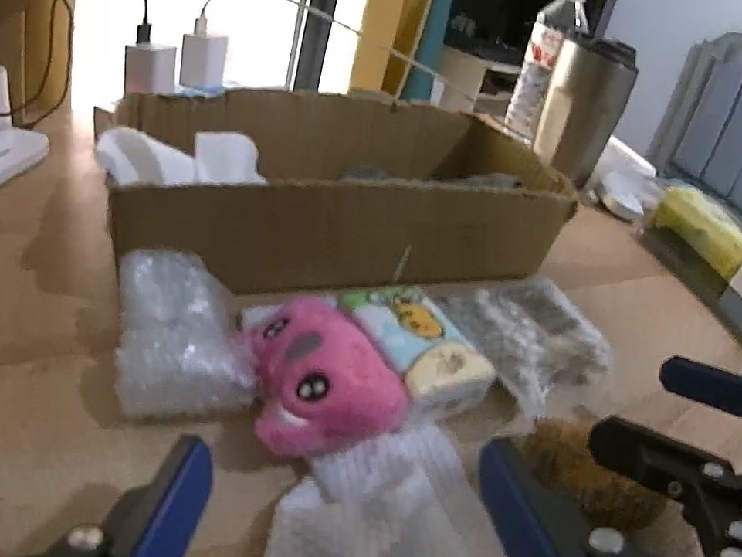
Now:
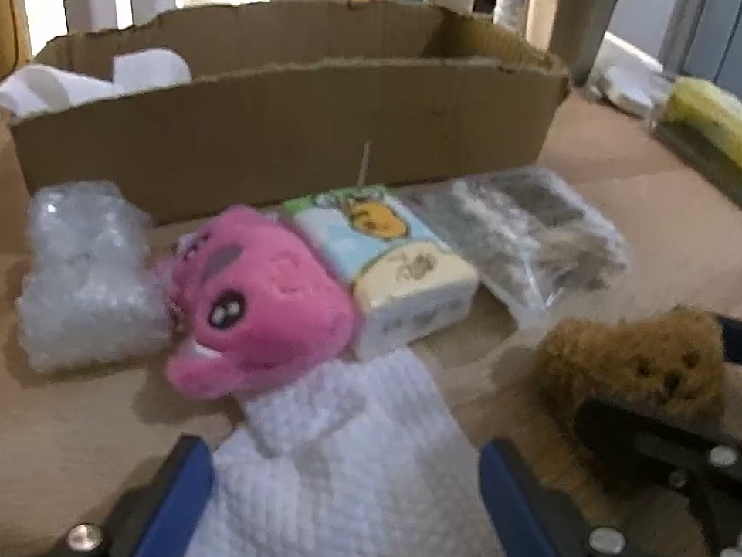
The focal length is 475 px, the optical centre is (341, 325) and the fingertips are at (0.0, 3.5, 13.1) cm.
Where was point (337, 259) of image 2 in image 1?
[391, 352]
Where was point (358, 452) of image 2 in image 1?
[408, 503]
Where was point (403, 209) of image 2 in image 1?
[438, 312]
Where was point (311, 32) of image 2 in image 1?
[358, 127]
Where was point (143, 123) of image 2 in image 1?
[232, 209]
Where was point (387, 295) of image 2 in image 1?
[431, 385]
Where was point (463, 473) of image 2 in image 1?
[478, 524]
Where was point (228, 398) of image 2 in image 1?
[301, 455]
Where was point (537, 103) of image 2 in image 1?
[548, 223]
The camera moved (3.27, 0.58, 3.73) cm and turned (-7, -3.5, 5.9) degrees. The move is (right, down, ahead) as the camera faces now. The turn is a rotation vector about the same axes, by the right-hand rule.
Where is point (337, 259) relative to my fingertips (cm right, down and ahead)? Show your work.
Same point in image 1: (391, 352)
Lens distortion: small
With the camera's turn undone = (391, 352) rotated by (7, 3.5, -5.9) degrees = (420, 287)
Shift in x = 420 - 337 = 83 px
Pixels from centre = 420 - 341 = 79 px
Depth = (focal length * move right - pixels from centre * move ahead) / shift = (475 * 3.27 - 79 * 3.73) / 83 = (1553.25 - 294.67) / 83 = 1258.58 / 83 = 15.2 cm
Right of the camera = (x - centre x) * depth / focal length = (337 - 341) * 15.2 / 475 = -0.1 cm
Down from the camera = (y - centre y) * depth / focal length = (259 - 325) * 15.2 / 475 = -2.1 cm
Offset = (right, down, depth) - fingertips = (-0.1, -2.1, 15.2) - (0.0, 3.5, 13.1) = (-0.1, -5.6, 2.1) cm
Between the fingers? no
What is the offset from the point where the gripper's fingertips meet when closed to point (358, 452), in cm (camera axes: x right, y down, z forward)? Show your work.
Same point in image 1: (408, 503)
Lens distortion: small
With the camera's turn undone = (408, 503) rotated by (7, 3.5, -5.9) degrees = (450, 432)
Shift in x = 450 - 358 = 92 px
Pixels from centre = 450 - 341 = 109 px
Depth = (focal length * move right - pixels from centre * move ahead) / shift = (475 * 3.27 - 109 * 3.73) / 92 = (1553.25 - 406.57) / 92 = 1146.68 / 92 = 12.5 cm
Right of the camera = (x - centre x) * depth / focal length = (358 - 341) * 12.5 / 475 = 0.4 cm
Down from the camera = (y - centre y) * depth / focal length = (452 - 325) * 12.5 / 475 = 3.3 cm
Offset = (right, down, depth) - fingertips = (0.4, 3.3, 12.5) - (0.0, 3.5, 13.1) = (0.4, -0.2, -0.6) cm
Between the fingers? yes
